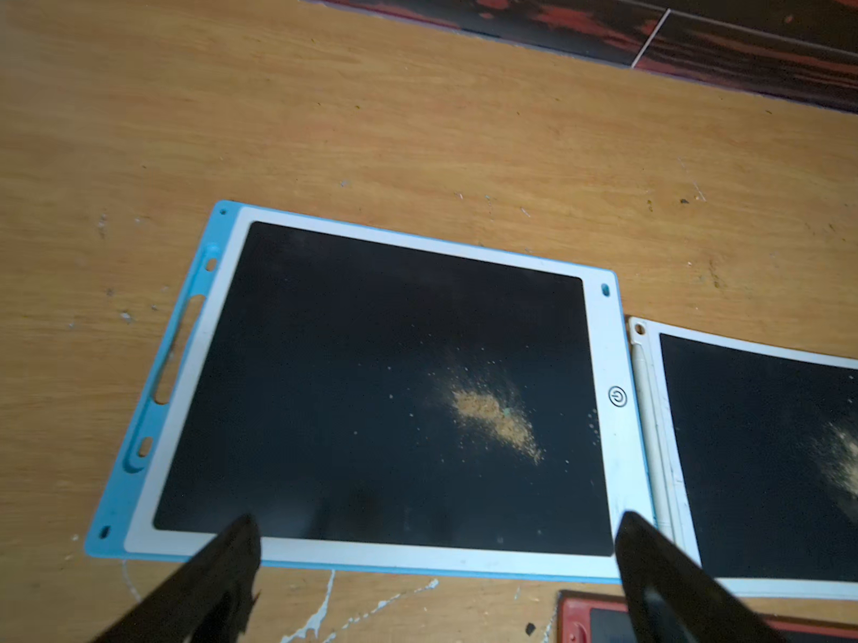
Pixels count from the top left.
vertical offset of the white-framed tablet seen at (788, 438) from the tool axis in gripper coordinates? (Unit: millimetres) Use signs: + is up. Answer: -88
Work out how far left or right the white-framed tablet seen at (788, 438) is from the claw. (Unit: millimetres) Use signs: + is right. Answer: 245
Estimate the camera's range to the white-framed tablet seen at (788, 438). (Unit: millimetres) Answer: 246
